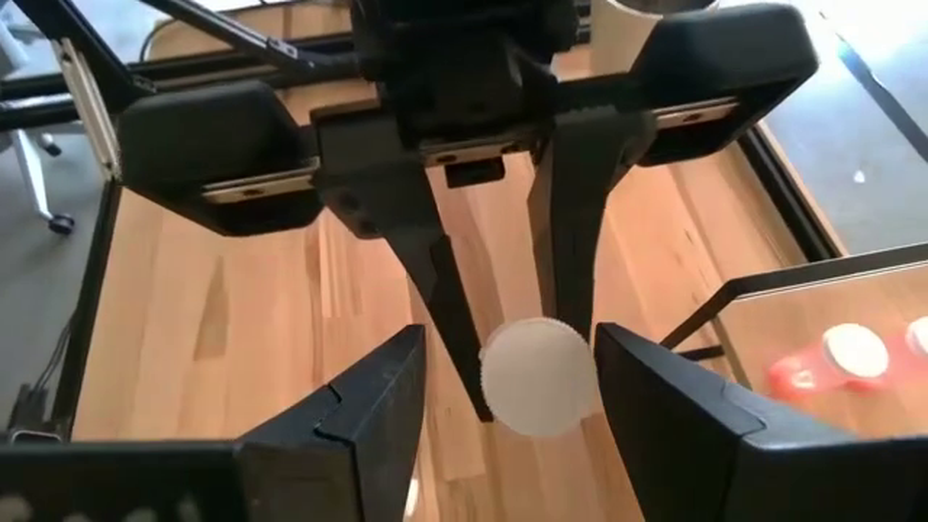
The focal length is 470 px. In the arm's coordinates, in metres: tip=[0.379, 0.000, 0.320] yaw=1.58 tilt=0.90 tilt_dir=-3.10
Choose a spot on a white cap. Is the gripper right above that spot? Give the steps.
White cap: at (540, 367)
Going straight down, the gripper lands at: (518, 349)
Gap right in the image ~ 0.005 m
Gap up in the image ~ -0.004 m
Image right, in the arm's axes = (cos(yaw), sin(yaw)) = (cos(1.58), sin(1.58)) = (-0.009, 1.000)
Image up, in the arm's axes = (-sin(yaw), cos(yaw)) = (-1.000, -0.009)
Move = gap right * image right + gap up * image up = 0.005 * (-0.009, 1.000) + (-0.004) * (-1.000, -0.009) = (0.004, 0.005) m
Target = tip + move = (0.379, 0.000) + (0.004, 0.005) = (0.383, 0.005) m
Distance to move = sqrt(0.004**2 + 0.005**2) = 0.006 m
Lined up (within 0.02 m)? 0.006 < 0.02, so yes
